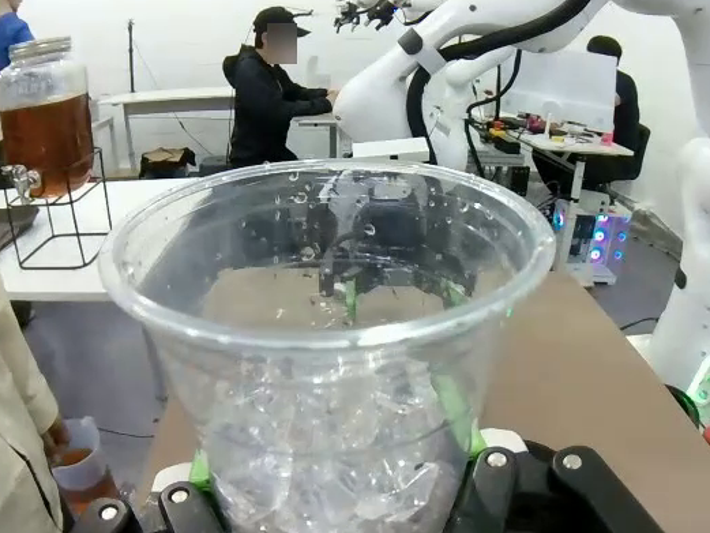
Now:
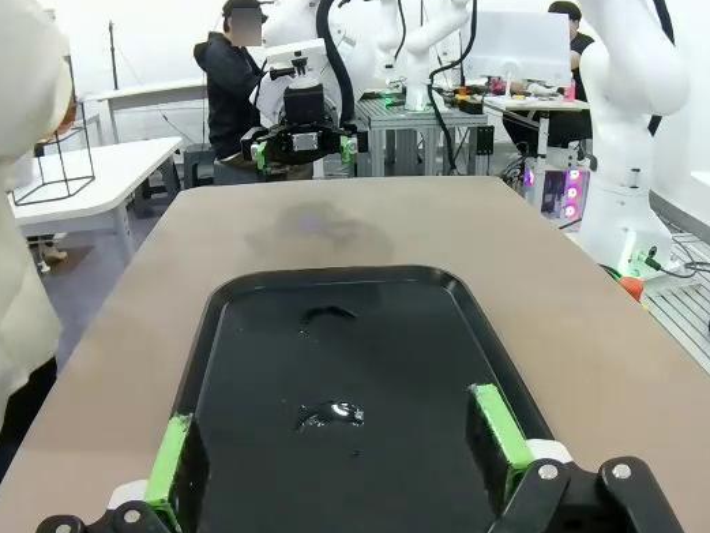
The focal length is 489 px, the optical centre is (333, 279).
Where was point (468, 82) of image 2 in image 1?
[501, 114]
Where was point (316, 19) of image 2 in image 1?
[407, 99]
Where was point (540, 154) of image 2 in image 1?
[573, 198]
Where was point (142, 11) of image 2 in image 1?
[164, 13]
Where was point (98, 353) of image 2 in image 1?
out of view
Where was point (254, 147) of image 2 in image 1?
[337, 287]
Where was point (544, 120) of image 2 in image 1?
[580, 163]
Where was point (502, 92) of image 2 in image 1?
[539, 130]
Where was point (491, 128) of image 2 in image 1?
[526, 169]
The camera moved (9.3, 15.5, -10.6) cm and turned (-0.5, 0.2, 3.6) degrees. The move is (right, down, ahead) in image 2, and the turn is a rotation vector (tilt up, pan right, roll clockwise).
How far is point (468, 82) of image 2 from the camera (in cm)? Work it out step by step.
Same point in image 1: (501, 114)
Lens distortion: too large to triangulate
Depth by eye ≈ 252.7 cm
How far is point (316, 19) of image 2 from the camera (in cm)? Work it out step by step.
Same point in image 1: (407, 99)
Lens distortion: too large to triangulate
Depth by eye ≈ 64.7 cm
